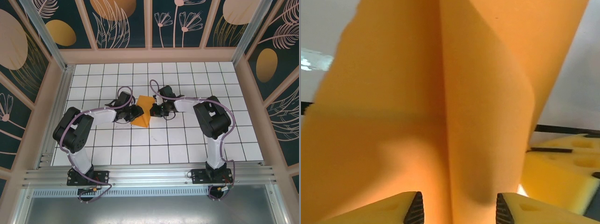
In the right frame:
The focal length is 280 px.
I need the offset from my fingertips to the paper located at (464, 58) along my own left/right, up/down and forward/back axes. Right 0.002 meters / up 0.040 meters / forward 0.033 meters.
